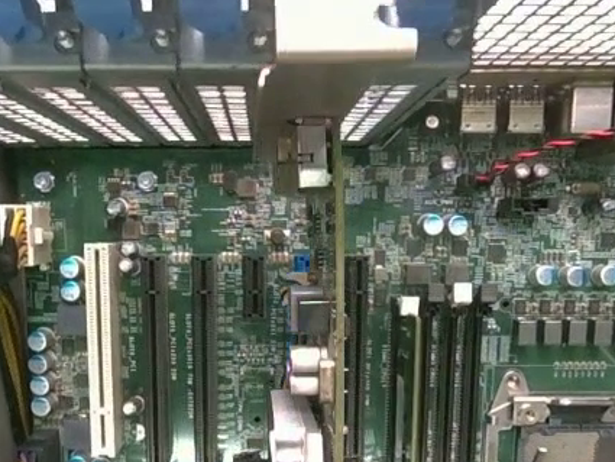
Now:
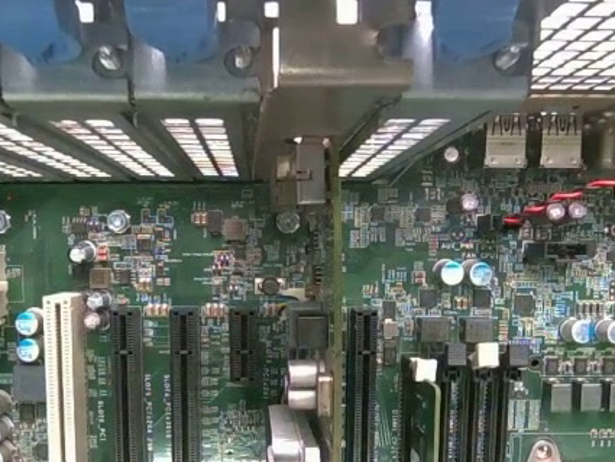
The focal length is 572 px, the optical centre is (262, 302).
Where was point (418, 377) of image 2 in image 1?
[404, 311]
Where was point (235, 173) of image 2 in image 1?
[248, 137]
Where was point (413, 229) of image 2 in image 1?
[400, 187]
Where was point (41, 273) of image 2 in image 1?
[80, 225]
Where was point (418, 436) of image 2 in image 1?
[403, 362]
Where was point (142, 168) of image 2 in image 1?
[171, 132]
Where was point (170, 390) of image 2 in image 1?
[191, 326]
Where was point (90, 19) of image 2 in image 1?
[149, 9]
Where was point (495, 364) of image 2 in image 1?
[469, 300]
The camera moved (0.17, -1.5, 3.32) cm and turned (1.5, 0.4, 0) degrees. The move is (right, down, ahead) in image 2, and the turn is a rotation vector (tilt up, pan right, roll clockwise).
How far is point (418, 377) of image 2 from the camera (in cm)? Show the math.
Same point in image 1: (404, 311)
Lens distortion: small
With the camera's turn undone = (404, 311) rotated by (-1.5, -0.4, 0) degrees = (400, 326)
Disparity in y = 326 - 377 = -51 px
Pixels from centre = 326 - 302 = 24 px
Depth = (focal length * move down - pixels from centre * move ahead) / disparity = (572 * (-1.5) - 24 * 3.32) / (-51) = (-858 - 79.68) / (-51) = -937.68 / (-51) = 18.4 cm
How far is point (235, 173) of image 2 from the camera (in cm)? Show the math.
Same point in image 1: (248, 137)
Lens distortion: small
With the camera's turn undone = (248, 137) rotated by (-1.5, -0.4, 0) degrees = (244, 153)
Disparity in y = 153 - 173 = -20 px
Pixels from centre = 153 - 302 = -149 px
Depth = (focal length * move down - pixels from centre * move ahead) / disparity = (572 * (-1.5) - (-149) * 3.32) / (-20) = (-858 - (-494.68)) / (-20) = -363.32 / (-20) = 18.2 cm
